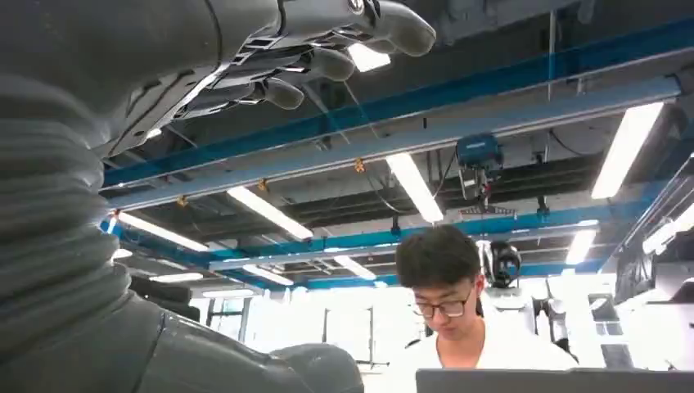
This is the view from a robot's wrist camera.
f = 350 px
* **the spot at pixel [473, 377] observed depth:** 30 centimetres.
